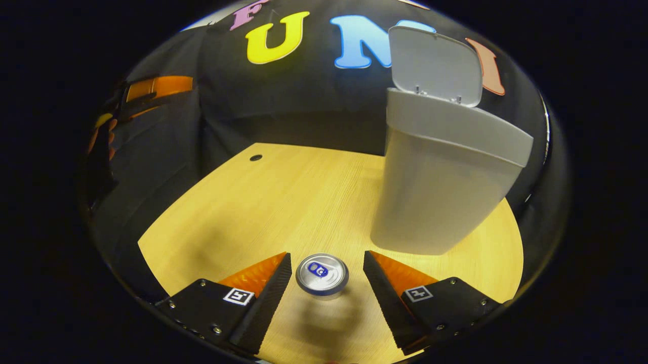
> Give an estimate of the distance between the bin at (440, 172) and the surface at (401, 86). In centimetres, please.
Approximately 20.8 cm
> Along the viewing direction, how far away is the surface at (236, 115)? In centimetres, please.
Approximately 58.8 cm
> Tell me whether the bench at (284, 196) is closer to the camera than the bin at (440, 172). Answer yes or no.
No
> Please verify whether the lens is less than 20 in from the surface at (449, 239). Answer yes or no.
Yes
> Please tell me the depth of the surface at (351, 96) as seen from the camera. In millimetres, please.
Approximately 416 mm
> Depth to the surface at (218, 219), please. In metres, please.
Approximately 0.344 m
